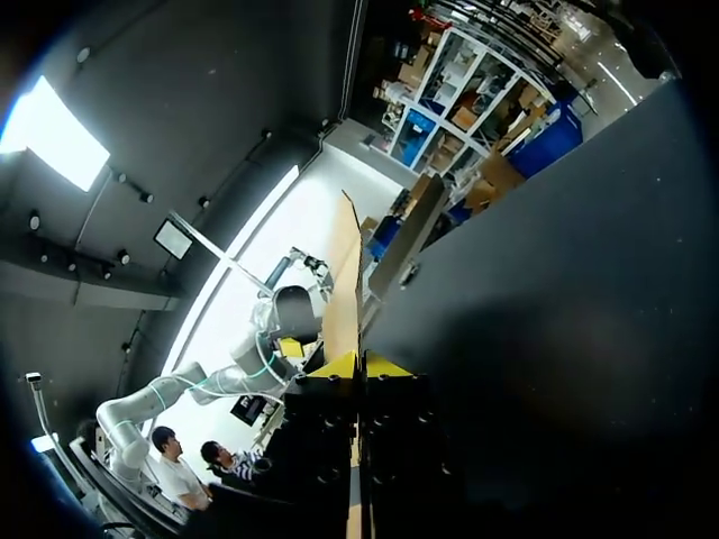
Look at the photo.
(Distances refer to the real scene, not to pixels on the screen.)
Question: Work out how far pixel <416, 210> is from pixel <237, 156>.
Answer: 281 centimetres.

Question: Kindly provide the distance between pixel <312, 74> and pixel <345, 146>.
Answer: 136 centimetres.

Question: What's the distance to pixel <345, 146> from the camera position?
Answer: 351 centimetres.

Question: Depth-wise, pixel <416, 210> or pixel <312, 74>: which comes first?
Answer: Pixel <416, 210>.

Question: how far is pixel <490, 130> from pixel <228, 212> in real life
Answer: 390 centimetres.

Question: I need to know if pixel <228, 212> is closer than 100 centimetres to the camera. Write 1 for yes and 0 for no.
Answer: 0

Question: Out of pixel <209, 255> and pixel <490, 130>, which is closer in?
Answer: Pixel <490, 130>.

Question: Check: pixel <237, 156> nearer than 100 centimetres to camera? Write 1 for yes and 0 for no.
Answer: 0

